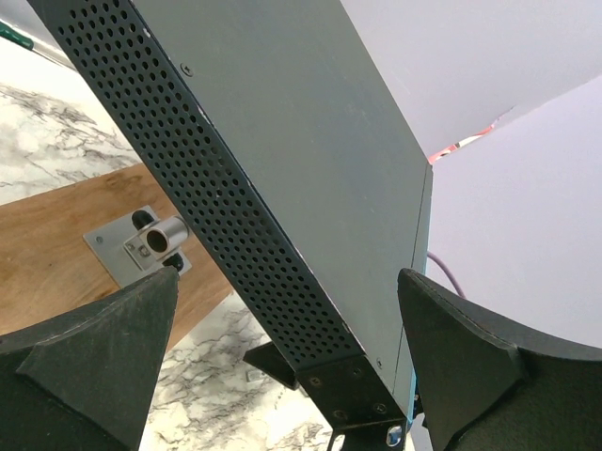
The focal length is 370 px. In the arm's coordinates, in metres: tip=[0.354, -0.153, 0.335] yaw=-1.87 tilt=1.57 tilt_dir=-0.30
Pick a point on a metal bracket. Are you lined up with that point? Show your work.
Metal bracket: at (122, 246)
Spot straight below the gripper: (287, 276)
Gap right in the picture: about 0.028 m, after correcting for the viewing angle (in raw pixels, the point is left of the landing spot)
Gap up in the picture: about 0.182 m
Picture right, in the arm's axes = (cos(yaw), sin(yaw)) = (cos(-1.87), sin(-1.87)) = (-0.295, -0.956)
Picture up, in the arm's axes = (-sin(yaw), cos(yaw)) = (0.956, -0.295)
Move = gap right * picture right + gap up * picture up = 0.028 * (-0.295, -0.956) + 0.182 * (0.956, -0.295) = (0.166, -0.080) m
Goal = tip + move = (0.354, -0.153) + (0.166, -0.080) = (0.520, -0.233) m
Distance to move = sqrt(0.166^2 + (-0.080)^2) = 0.184 m
Lined up (within 0.02 m)? 0.184 >= 0.02, so no
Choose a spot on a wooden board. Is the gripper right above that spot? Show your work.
Wooden board: at (51, 272)
Spot straight below the gripper: (287, 276)
Gap right in the picture: about -0.026 m
Gap up in the picture: about 0.121 m
Picture right, in the arm's axes = (cos(yaw), sin(yaw)) = (cos(-1.87), sin(-1.87)) = (-0.295, -0.956)
Picture up, in the arm's axes = (-sin(yaw), cos(yaw)) = (0.956, -0.295)
Move = gap right * picture right + gap up * picture up = -0.026 * (-0.295, -0.956) + 0.121 * (0.956, -0.295) = (0.123, -0.011) m
Goal = tip + move = (0.354, -0.153) + (0.123, -0.011) = (0.477, -0.164) m
Distance to move = sqrt(0.123^2 + (-0.011)^2) = 0.123 m
Lined up (within 0.02 m)? 0.123 >= 0.02, so no
